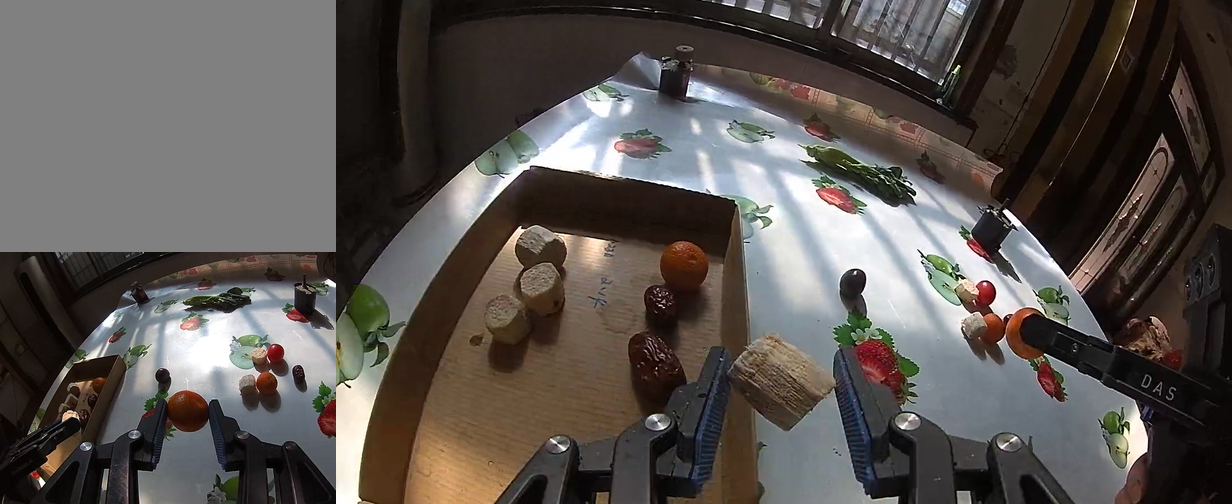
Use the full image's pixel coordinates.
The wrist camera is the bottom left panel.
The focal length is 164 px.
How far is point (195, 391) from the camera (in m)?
0.255
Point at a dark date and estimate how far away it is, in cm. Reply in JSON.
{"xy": [298, 373], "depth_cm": 19.5}
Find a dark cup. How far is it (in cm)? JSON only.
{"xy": [305, 297], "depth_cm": 27.4}
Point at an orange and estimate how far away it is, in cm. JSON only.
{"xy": [188, 410], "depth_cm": 11.2}
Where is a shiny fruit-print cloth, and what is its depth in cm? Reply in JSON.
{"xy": [216, 350], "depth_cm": 30.7}
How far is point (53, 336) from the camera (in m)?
1.511
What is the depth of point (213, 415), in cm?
9.9
